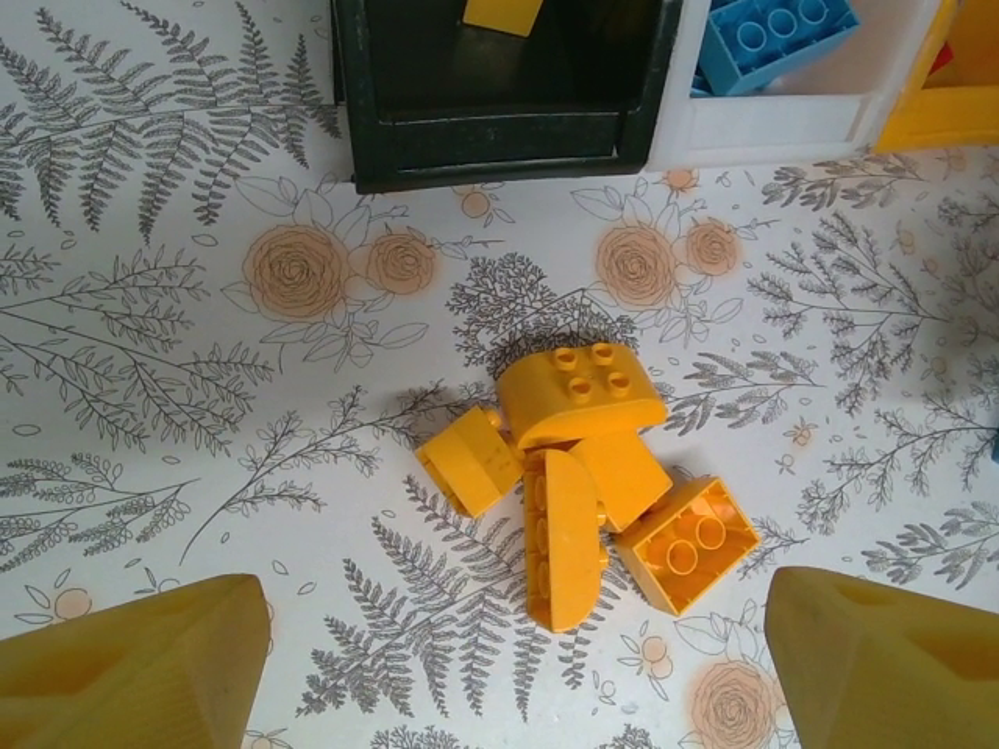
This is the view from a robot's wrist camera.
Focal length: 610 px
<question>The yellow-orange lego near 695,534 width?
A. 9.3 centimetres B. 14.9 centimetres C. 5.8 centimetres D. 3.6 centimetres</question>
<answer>D</answer>
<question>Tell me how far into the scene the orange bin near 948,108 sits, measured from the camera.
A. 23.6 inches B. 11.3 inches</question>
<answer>B</answer>
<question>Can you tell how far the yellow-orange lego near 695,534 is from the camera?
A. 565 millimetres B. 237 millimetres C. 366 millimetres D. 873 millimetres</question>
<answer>B</answer>
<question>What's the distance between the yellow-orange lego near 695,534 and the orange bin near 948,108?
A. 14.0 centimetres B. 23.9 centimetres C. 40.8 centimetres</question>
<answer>B</answer>
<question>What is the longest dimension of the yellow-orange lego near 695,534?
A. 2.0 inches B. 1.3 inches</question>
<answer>A</answer>
